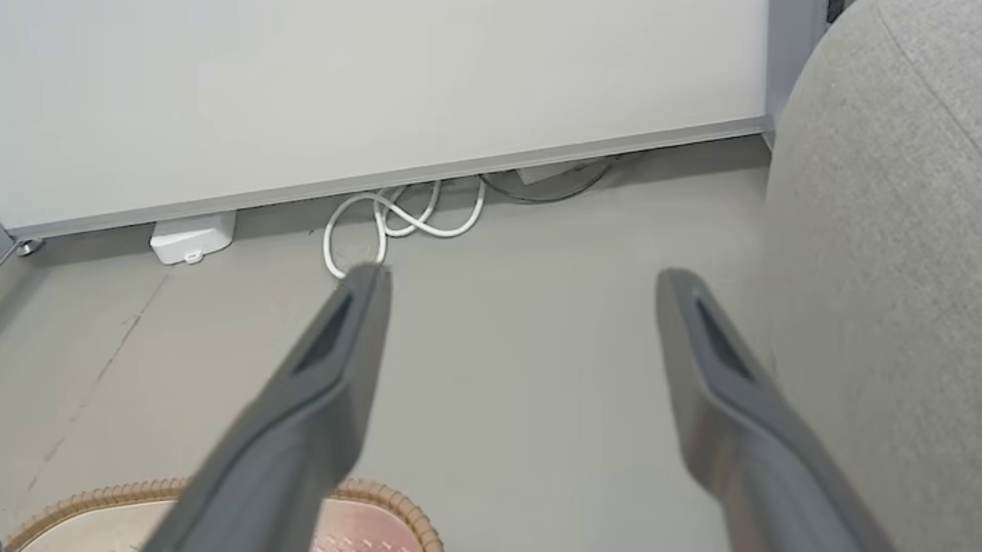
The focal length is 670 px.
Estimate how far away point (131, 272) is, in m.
0.832
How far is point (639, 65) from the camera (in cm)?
65.9
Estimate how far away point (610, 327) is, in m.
0.630
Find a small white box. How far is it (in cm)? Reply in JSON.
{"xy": [188, 238], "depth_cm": 82.1}
